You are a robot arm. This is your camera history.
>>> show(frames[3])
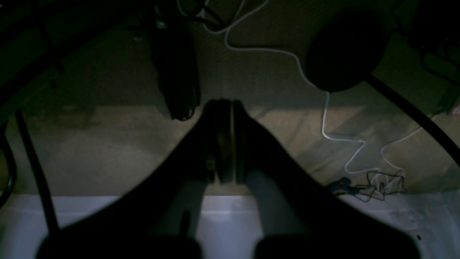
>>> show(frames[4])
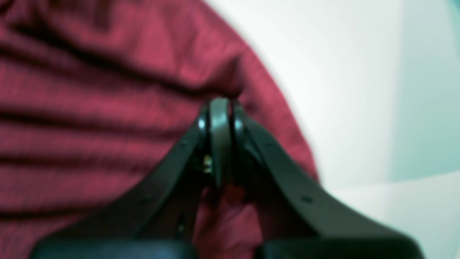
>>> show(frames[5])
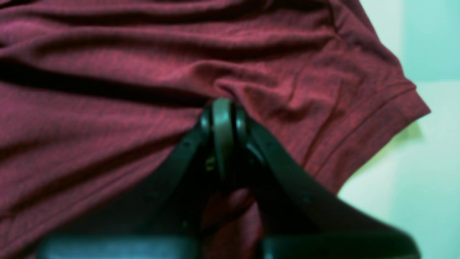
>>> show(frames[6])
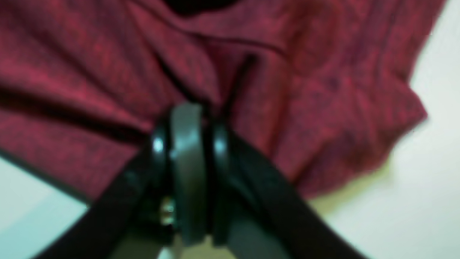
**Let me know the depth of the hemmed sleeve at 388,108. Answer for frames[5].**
12.3 cm

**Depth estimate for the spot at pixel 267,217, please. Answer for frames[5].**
7.7 cm

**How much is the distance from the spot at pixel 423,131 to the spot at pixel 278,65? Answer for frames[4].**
14.6 cm

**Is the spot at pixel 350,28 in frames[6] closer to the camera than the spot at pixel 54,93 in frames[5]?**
nope

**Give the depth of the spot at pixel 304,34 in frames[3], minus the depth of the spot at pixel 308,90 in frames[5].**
35.8 cm

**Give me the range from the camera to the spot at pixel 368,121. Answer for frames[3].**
67.5 cm

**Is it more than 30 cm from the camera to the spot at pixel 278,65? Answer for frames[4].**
nope

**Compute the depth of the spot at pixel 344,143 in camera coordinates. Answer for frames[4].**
15.1 cm

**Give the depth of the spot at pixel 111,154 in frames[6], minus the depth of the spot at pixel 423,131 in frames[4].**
-7.1 cm

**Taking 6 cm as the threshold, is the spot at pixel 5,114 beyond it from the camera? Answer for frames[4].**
yep

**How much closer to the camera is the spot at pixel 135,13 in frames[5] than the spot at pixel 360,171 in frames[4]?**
3.1 cm

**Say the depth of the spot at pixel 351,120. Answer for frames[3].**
66.8 cm

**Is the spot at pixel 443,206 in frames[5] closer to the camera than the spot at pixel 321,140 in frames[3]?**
yep

